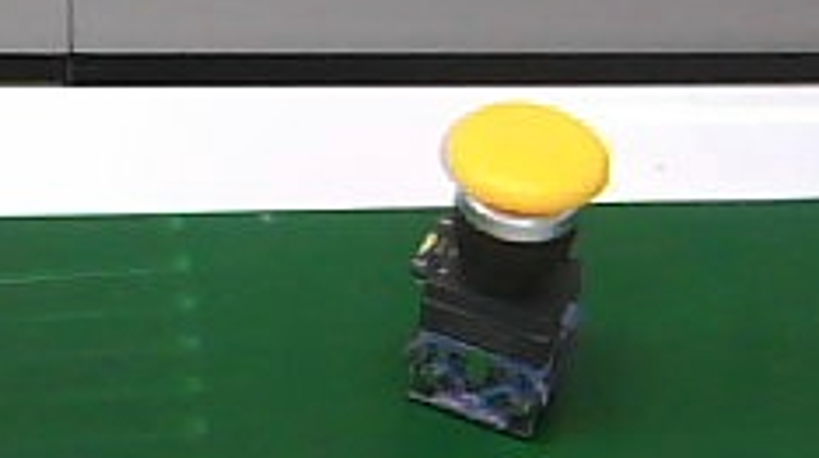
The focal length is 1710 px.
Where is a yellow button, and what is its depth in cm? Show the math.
Location: (530, 162)
Edge pixels: (446, 159), (607, 159)
Size in the image = 607 - 446 = 161 px
Physical size ~ 3.6 cm
Distance from the camera = focal length * physical size / size in the image = 1710 * 3.6 / 161 = 38.2 cm
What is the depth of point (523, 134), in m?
0.387
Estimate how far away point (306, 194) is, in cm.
59.3
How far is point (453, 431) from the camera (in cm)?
41.6
